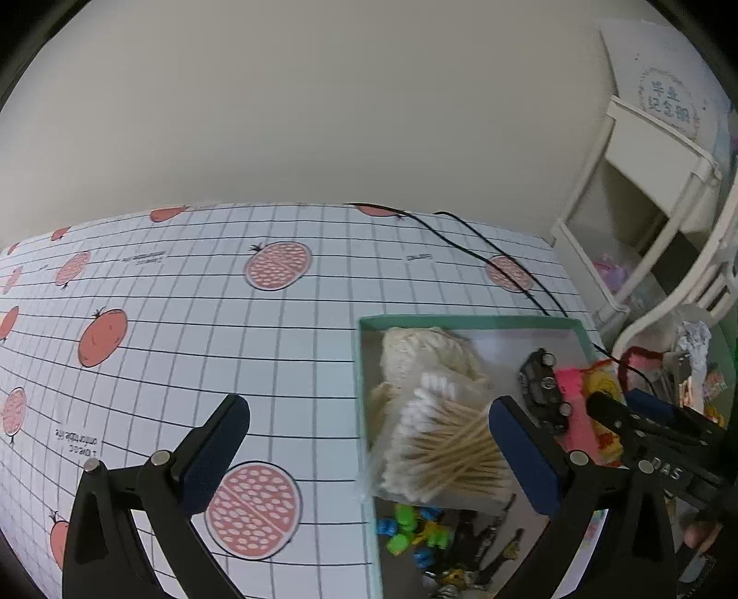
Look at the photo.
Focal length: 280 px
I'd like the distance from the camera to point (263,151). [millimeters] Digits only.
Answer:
302
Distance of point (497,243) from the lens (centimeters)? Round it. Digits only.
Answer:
34
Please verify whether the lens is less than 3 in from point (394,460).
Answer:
no
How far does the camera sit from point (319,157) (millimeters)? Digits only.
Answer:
324
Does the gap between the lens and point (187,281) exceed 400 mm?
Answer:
no
